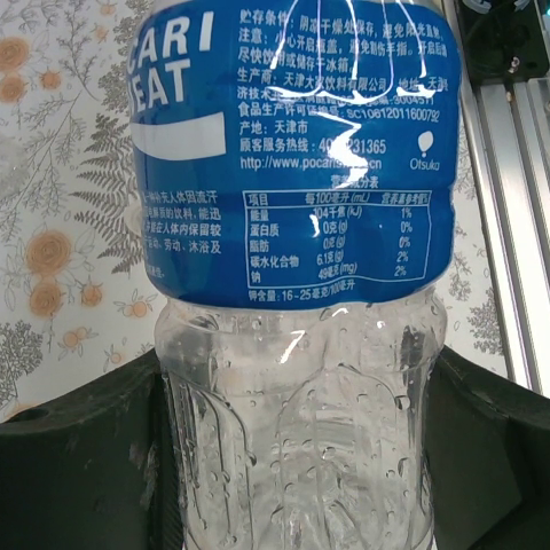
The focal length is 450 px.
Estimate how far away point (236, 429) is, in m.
0.082
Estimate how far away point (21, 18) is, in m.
0.447
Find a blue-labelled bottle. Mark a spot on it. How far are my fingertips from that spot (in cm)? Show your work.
Where the fingertips would meet: at (306, 332), depth ≈ 14.9 cm
Blue-labelled bottle: at (296, 123), depth ≈ 6.5 cm
Forward = object depth - fingertip depth = 6.5 - 14.9 = -8.4 cm
Right of the fingertips ≈ -0.2 cm
Down from the fingertips ≈ -4.1 cm
Straight-line distance = √(forward² + right² + down²) = √((-8.4)² + (-0.2)² + (-4.1)²) = 9.3 cm
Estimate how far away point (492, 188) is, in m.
0.383
